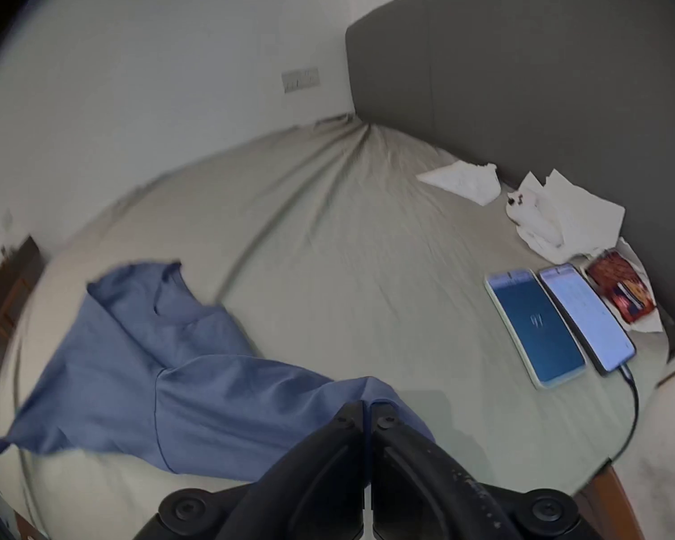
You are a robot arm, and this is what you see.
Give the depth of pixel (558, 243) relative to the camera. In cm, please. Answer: ~27.6 centimeters
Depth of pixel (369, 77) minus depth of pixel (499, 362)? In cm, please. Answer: ~64.7 centimeters
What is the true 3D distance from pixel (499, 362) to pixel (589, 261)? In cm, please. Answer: ~24.0 centimeters
